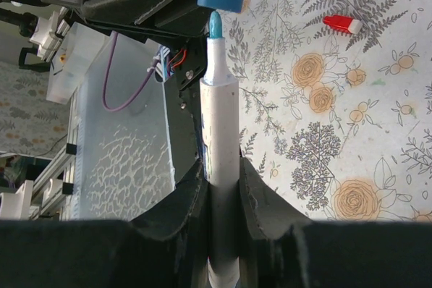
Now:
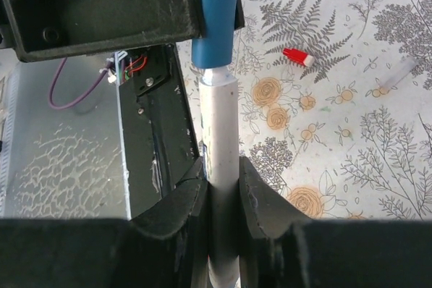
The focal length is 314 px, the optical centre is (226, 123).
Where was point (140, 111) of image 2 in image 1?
[183, 106]
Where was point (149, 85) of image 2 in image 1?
[189, 78]
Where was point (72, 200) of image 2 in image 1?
[129, 198]
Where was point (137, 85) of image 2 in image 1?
[179, 80]
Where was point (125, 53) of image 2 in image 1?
[168, 49]
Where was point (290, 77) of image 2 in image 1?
[334, 50]
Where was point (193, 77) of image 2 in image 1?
[231, 64]
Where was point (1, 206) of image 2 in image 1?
[78, 204]
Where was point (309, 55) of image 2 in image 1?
[355, 20]
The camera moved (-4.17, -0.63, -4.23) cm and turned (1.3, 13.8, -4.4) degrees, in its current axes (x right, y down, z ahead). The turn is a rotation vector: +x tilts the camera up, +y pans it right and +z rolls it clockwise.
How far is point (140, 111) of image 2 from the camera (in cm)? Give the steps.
Match in image 1: (183, 106)
Lens distortion: small
With the camera's turn undone = (183, 106) rotated by (-1.3, -13.8, 4.4) degrees = (103, 106)
Disparity in x = 103 - 140 = -37 px
Pixels from centre = 103 - 226 = -123 px
Depth = (focal length × move right - pixels from centre × move ahead) / disparity = (314 × (-4.17) - (-123) × (-4.23)) / (-37) = (-1309.38 - 520.29) / (-37) = -1829.67 / (-37) = 49.5 cm
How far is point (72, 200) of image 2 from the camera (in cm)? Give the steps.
Match in image 1: (129, 198)
Lens distortion: small
With the camera's turn undone = (129, 198) rotated by (-1.3, -13.8, 4.4) degrees = (30, 203)
Disparity in x = 30 - 72 = -42 px
Pixels from centre = 30 - 226 = -196 px
Depth = (focal length × move right - pixels from centre × move ahead) / disparity = (314 × (-4.17) - (-196) × (-4.23)) / (-42) = (-1309.38 - 829.08) / (-42) = -2138.46 / (-42) = 50.9 cm
